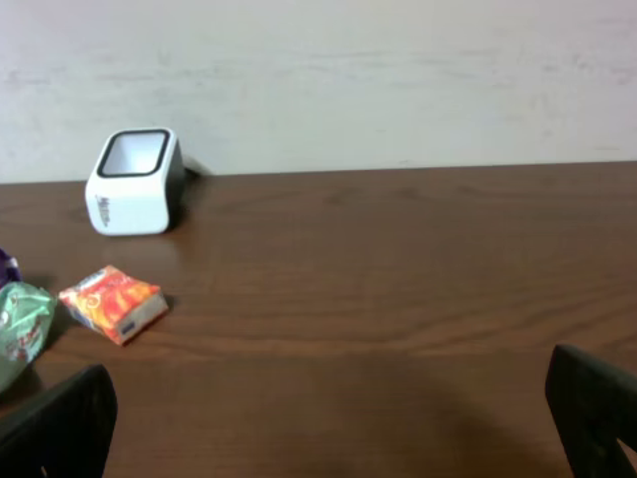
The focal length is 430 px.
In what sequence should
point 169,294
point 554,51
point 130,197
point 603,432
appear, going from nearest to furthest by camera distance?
point 603,432, point 169,294, point 130,197, point 554,51

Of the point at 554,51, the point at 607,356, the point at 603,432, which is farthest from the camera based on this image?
the point at 554,51

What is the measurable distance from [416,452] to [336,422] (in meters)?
0.051

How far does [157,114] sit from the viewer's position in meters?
0.574

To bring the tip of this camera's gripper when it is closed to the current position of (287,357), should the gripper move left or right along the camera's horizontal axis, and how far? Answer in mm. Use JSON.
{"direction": "left", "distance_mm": 23}

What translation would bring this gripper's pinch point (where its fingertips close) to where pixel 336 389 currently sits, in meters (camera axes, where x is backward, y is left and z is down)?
(-0.198, -0.012, 0.068)

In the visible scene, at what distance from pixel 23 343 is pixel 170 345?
0.107 meters

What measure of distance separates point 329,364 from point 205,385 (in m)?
0.089

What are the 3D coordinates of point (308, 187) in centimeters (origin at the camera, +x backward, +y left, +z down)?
(-56.7, 1.3, -6.7)

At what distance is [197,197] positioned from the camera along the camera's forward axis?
1.833ft

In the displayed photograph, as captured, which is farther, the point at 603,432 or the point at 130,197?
the point at 130,197

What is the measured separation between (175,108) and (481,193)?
0.410 metres

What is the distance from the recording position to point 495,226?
0.465 metres

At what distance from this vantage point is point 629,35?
1.686 ft

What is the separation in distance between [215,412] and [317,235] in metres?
0.227

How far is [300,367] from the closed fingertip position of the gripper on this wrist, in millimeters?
225

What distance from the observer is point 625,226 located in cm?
45.6

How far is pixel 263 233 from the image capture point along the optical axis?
1.559 ft

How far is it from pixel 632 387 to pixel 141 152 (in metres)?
0.513

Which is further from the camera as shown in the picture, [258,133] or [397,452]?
[258,133]

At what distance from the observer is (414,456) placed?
0.251 m

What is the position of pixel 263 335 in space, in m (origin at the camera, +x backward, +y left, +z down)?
(-0.341, 0.044, 0.076)

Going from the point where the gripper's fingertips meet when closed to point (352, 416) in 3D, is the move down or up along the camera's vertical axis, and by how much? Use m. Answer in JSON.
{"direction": "down", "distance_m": 0.079}

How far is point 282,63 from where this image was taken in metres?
0.537

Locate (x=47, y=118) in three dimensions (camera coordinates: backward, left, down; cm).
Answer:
(-58.0, 36.9, -16.3)

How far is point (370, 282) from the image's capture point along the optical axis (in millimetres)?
392

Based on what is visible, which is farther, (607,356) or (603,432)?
(607,356)
